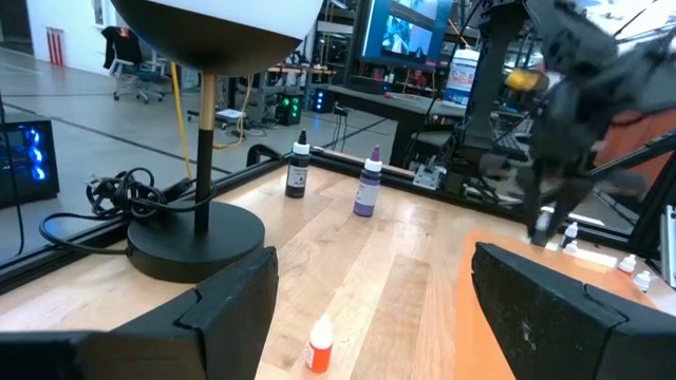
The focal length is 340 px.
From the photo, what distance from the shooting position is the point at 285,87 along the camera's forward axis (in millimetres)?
3955

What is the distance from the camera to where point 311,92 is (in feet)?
14.172

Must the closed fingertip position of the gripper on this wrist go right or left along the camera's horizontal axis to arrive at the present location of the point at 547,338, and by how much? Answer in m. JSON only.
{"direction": "right", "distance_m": 0.034}

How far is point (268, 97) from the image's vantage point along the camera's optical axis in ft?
12.853

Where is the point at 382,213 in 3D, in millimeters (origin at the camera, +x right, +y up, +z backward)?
(75, -37, -613)

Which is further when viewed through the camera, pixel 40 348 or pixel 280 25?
pixel 280 25

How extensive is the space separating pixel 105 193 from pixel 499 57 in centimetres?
67.4

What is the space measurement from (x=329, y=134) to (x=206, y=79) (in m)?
3.378

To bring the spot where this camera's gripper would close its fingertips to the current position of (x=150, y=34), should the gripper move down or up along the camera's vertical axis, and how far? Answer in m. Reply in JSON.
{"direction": "up", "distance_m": 0.152}

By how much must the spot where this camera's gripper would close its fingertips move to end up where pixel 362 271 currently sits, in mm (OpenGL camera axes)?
(17, -79, -317)

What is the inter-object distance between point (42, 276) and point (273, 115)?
3809 mm

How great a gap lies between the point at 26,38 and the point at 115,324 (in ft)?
22.009

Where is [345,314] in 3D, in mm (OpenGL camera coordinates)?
(5, -124, -351)

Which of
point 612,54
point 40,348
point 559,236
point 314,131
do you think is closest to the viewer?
point 40,348

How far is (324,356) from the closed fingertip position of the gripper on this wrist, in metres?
0.202

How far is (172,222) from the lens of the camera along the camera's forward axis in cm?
40.7

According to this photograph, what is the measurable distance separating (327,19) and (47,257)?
4553 millimetres

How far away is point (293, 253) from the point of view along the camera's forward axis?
439mm

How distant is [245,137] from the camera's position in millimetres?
3461

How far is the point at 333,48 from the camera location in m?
3.959

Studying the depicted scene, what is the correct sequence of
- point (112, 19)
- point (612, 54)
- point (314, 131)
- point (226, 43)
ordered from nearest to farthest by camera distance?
point (226, 43)
point (612, 54)
point (314, 131)
point (112, 19)

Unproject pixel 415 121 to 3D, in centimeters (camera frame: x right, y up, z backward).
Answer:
(24.6, 23.5, -112.5)

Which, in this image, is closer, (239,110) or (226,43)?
(226,43)

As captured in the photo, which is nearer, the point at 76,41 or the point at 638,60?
the point at 638,60

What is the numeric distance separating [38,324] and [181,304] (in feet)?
1.014

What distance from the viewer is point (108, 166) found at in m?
2.455

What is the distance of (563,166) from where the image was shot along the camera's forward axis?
407 millimetres
